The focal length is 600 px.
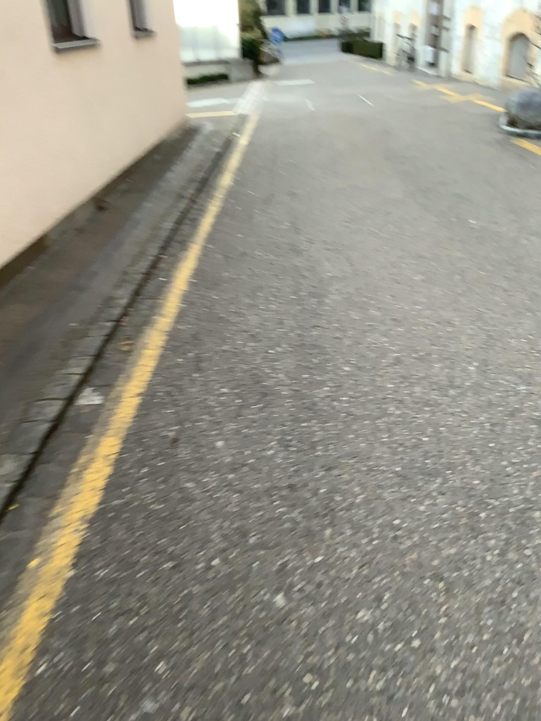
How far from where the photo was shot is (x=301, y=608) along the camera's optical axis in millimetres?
1489

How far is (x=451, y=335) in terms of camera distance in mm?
2770

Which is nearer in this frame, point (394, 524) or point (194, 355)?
point (394, 524)

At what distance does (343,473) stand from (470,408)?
596 mm

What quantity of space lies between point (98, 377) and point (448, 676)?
6.09 ft

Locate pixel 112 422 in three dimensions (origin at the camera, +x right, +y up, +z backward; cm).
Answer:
(-60, -27, -231)

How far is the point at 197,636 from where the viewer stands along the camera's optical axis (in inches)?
56.9

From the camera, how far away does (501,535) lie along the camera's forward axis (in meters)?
1.64

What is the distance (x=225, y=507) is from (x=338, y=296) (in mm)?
1720

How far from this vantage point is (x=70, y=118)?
14.5 feet

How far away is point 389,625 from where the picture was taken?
1427mm

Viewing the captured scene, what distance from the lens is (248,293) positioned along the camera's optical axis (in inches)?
135

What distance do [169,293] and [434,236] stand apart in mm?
1849

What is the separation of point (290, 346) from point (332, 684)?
5.45 feet

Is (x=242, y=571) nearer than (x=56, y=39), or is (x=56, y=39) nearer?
(x=242, y=571)

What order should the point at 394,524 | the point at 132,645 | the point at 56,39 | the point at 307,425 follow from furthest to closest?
the point at 56,39 > the point at 307,425 > the point at 394,524 > the point at 132,645

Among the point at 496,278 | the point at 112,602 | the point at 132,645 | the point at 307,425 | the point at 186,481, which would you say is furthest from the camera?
the point at 496,278

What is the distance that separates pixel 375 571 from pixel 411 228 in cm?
316

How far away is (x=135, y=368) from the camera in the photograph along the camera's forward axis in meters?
2.71

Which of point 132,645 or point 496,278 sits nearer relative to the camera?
point 132,645

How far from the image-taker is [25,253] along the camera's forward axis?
3711mm

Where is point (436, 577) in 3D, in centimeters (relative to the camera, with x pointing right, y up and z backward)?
(43, -58, -154)

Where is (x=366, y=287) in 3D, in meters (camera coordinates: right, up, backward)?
(0.54, 0.37, -3.36)
